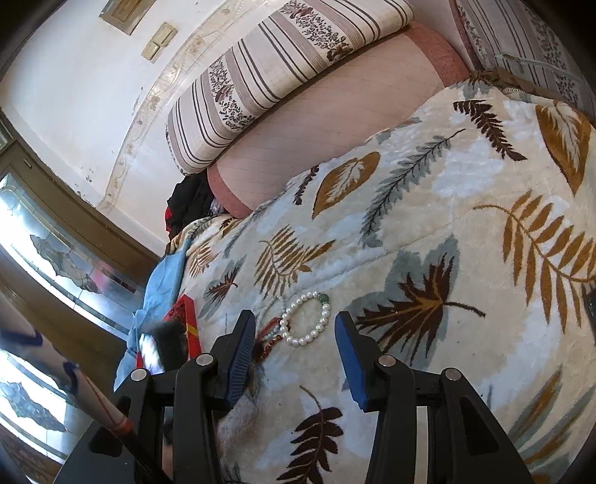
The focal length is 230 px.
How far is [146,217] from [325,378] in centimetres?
139.5

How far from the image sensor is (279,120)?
477mm

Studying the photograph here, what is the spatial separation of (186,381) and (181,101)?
30.56 inches

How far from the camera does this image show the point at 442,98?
0.304 meters

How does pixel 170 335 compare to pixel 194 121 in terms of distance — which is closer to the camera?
pixel 170 335

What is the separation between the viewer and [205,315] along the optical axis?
0.449m

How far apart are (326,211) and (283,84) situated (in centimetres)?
29.5

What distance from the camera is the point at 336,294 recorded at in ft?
0.870

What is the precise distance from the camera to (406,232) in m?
0.242

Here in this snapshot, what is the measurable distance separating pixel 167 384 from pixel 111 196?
152.2 cm

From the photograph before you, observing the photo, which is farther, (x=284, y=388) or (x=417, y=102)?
(x=417, y=102)

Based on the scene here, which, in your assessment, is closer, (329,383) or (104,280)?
(329,383)

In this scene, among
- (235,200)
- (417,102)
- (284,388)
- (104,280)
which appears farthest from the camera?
(104,280)

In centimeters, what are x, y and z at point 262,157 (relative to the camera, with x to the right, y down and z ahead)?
(-8.2, -25.6, 54.8)

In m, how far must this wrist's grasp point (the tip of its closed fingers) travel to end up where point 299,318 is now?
0.161

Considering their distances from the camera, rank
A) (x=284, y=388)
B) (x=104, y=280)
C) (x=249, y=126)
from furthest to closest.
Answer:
1. (x=104, y=280)
2. (x=249, y=126)
3. (x=284, y=388)

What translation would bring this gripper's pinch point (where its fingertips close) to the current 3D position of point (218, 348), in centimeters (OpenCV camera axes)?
(-3.2, 0.1, -4.4)

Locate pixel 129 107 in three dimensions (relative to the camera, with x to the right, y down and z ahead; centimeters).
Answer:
(-72.7, -66.3, 64.9)

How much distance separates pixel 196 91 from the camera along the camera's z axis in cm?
49.7

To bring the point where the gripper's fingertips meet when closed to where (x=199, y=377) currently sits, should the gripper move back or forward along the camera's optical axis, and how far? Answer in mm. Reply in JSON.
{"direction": "back", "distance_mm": 64}

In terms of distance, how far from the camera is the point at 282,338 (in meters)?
0.283

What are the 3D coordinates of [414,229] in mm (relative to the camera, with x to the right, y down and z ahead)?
(138, -31, 235)

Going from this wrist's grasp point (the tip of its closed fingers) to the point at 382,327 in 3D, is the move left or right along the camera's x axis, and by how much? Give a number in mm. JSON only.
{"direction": "right", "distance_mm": 85}

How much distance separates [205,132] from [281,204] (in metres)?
0.276

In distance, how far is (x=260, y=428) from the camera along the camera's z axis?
21.2 cm

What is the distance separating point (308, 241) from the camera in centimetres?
35.4

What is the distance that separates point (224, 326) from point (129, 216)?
1.295m
